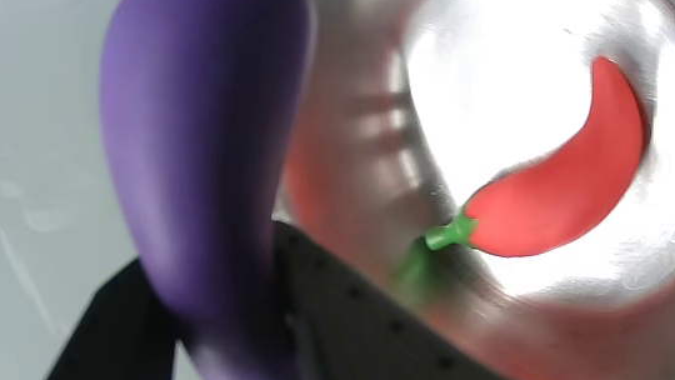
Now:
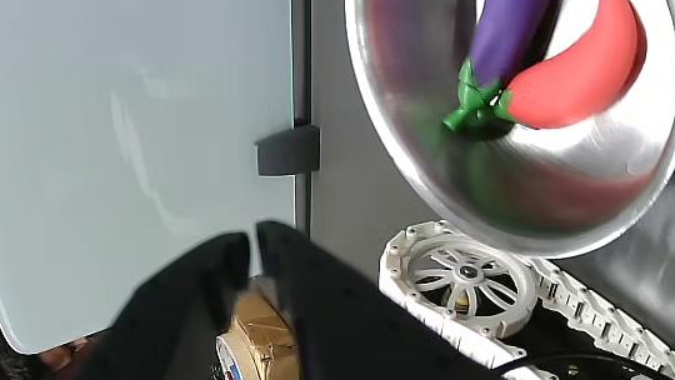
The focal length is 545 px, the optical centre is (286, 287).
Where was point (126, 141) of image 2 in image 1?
[17, 317]
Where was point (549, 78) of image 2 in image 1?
[529, 197]
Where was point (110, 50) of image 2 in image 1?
out of view
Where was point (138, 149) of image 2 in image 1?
[31, 322]
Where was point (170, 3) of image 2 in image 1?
[26, 143]
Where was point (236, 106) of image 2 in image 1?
[128, 245]
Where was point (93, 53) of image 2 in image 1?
out of view
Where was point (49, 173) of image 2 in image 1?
out of view
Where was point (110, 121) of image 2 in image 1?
out of view
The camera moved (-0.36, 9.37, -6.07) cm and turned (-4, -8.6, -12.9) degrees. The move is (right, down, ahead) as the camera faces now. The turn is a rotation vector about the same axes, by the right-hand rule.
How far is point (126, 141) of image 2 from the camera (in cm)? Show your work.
Match in image 1: (17, 317)
Lens distortion: too large to triangulate
Depth ≈ 48.9 cm
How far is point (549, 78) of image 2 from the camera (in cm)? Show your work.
Match in image 1: (529, 197)
Lens distortion: too large to triangulate
Depth ≈ 25.6 cm
